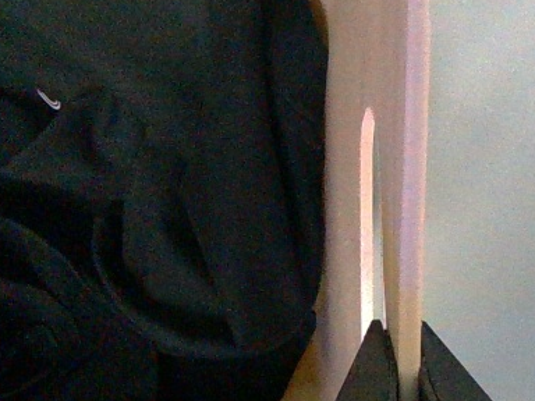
Measured along the approach axis, the fingertips are short of the black garment seen at (107, 201) by 13cm.
With respect to the gripper tips, the lateral displacement of the black garment seen at (107, 201) is 11cm to the left.
